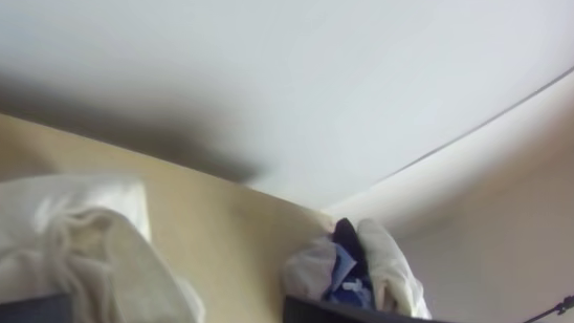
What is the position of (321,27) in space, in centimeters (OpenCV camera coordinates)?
(5.0, -16.6, 43.3)

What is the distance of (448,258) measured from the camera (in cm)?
162.6

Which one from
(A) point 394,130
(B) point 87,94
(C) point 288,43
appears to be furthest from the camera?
(A) point 394,130

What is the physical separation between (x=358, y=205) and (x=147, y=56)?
85.9 centimetres

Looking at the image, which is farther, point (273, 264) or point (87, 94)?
point (273, 264)

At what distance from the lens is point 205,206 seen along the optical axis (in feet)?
1.247

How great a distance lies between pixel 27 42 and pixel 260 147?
0.421 m

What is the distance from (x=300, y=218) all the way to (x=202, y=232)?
244mm

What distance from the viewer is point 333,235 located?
53.8 centimetres

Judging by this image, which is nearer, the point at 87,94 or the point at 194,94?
the point at 87,94

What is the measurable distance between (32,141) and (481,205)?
6.085ft

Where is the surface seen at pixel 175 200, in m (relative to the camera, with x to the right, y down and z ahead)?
(-0.110, 0.039, 0.344)

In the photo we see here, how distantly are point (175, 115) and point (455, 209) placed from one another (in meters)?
1.548

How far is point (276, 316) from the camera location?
39.3 cm

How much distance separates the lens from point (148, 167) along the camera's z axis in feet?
1.097

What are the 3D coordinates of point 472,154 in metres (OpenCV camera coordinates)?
(0.595, -0.041, 1.037)

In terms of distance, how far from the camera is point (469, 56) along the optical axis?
58.1 centimetres

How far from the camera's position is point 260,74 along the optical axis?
0.476m

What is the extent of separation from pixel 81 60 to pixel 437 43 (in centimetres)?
50.8

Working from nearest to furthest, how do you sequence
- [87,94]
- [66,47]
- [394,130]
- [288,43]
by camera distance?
[66,47]
[87,94]
[288,43]
[394,130]

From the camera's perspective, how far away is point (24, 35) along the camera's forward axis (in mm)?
274

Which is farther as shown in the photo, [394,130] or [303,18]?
[394,130]

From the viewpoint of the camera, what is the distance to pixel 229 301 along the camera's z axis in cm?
33.8
